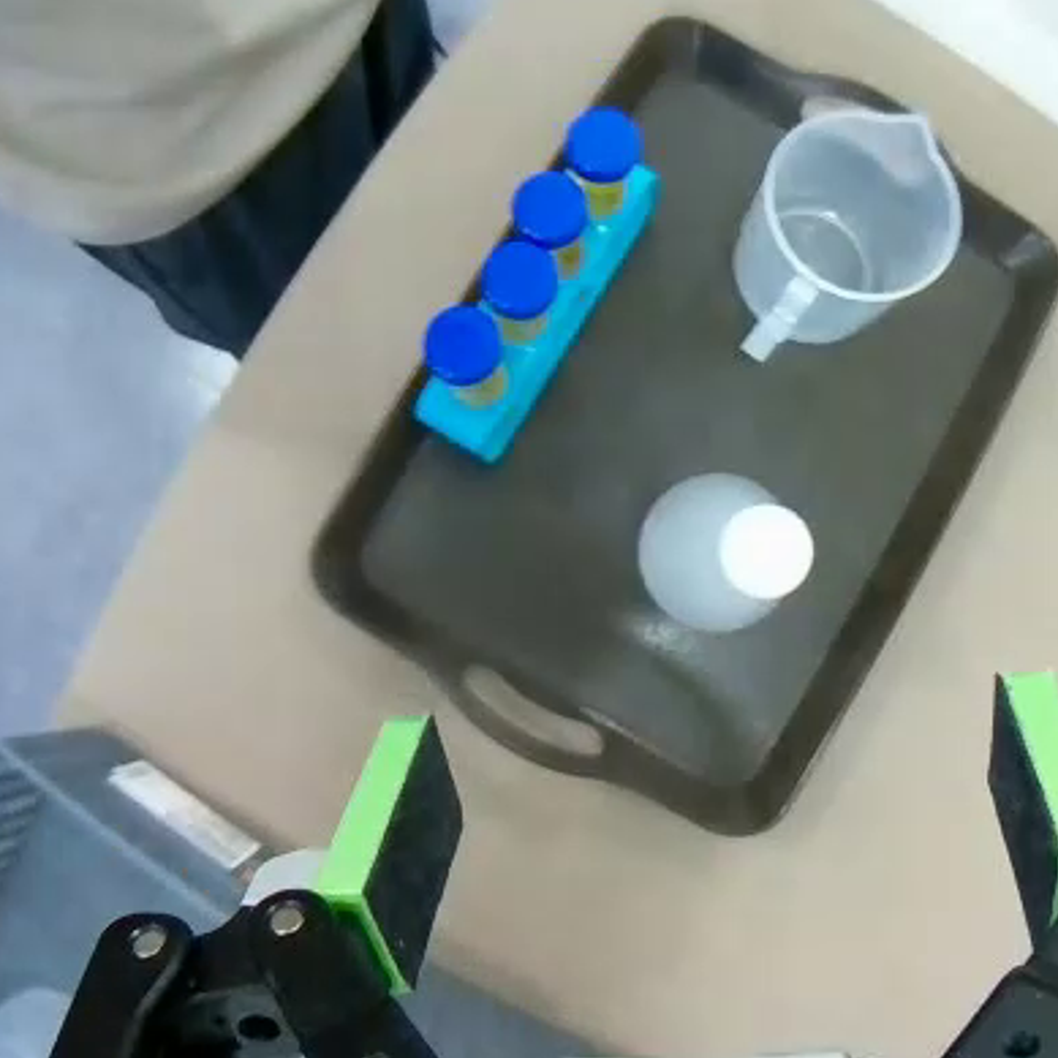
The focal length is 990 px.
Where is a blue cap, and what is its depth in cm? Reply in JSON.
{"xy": [602, 148], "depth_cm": 43.5}
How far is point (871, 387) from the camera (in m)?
0.550
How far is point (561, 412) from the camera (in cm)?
53.7
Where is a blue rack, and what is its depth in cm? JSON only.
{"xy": [488, 431], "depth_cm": 47.8}
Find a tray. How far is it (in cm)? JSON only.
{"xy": [493, 569], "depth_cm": 52.6}
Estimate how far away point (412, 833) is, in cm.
12.1
